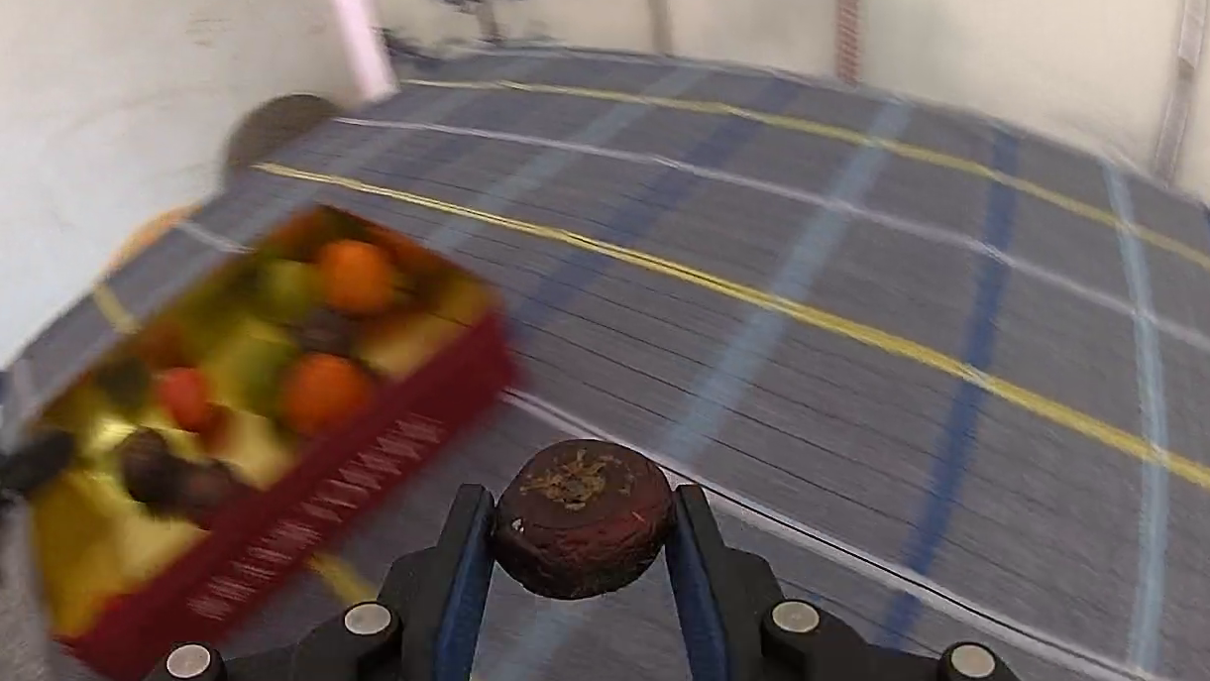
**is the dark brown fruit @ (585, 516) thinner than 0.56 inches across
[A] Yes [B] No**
[B]

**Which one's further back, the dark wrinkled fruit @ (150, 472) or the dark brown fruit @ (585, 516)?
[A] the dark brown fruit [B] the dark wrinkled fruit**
[B]

